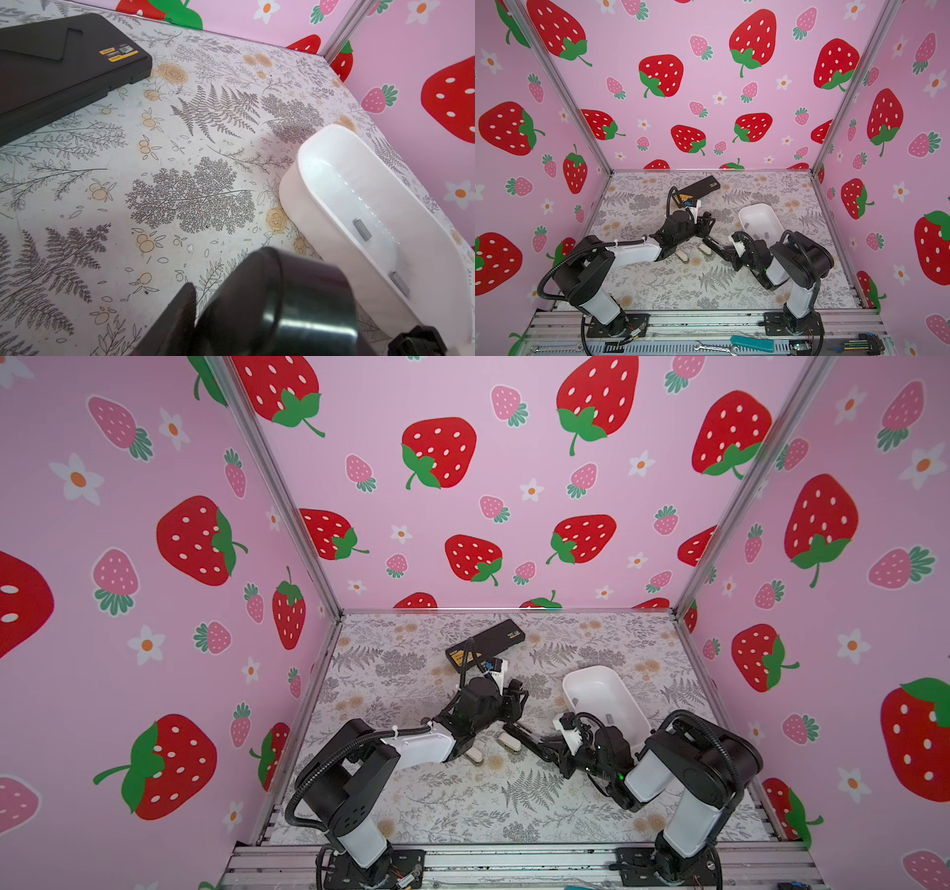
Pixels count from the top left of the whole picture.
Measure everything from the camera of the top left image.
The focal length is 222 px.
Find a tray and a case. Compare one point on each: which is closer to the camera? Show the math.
Tray: pixel (306, 206), depth: about 24.2 cm
Case: pixel (32, 72), depth: about 20.0 cm
Comparison: 20.0 < 24.2
Closer to the camera: case
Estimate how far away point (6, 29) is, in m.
0.211
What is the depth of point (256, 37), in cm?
53.1
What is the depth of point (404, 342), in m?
0.183
